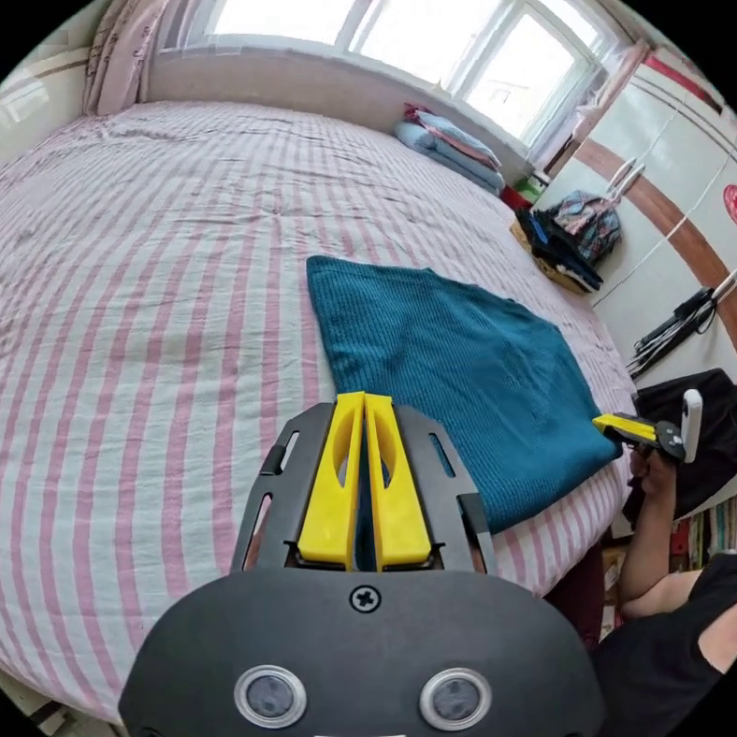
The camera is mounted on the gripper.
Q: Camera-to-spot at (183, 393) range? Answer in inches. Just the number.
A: 7.7
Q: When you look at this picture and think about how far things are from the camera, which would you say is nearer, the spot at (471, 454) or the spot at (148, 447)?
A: spot at (148, 447)
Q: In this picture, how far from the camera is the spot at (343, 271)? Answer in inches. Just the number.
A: 12.9
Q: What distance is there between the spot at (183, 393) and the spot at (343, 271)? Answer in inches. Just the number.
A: 9.3
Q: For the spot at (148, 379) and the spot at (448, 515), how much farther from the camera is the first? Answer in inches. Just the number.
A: 4.7
